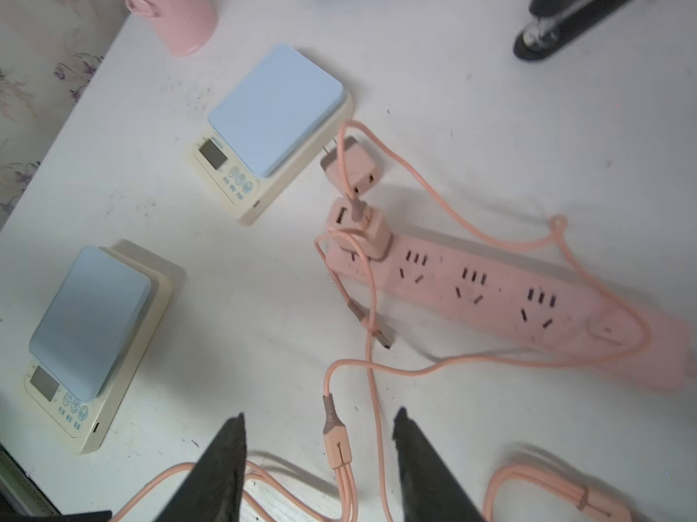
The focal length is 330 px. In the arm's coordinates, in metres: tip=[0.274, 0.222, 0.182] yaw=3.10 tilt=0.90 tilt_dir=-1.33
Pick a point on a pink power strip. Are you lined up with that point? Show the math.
Pink power strip: at (552, 315)
Spot straight below the gripper: (394, 412)
Offset right in the image ≈ 0.111 m
Offset up in the image ≈ 0.058 m
Image right, in the arm's axes = (cos(yaw), sin(yaw)) = (cos(3.10), sin(3.10)) = (-0.999, 0.042)
Image up, in the arm's axes = (-sin(yaw), cos(yaw)) = (-0.042, -0.999)
Move = offset right × image right + offset up × image up = 0.111 × (-0.999, 0.042) + 0.058 × (-0.042, -0.999) = (-0.113, -0.053) m
New position = tip + move = (0.274, 0.222) + (-0.113, -0.053) = (0.161, 0.169) m
Length of the move = √((-0.113)² + (-0.053)²) = 0.125 m
Lined up (within 0.02 m)? 0.125 ≥ 0.02, so no
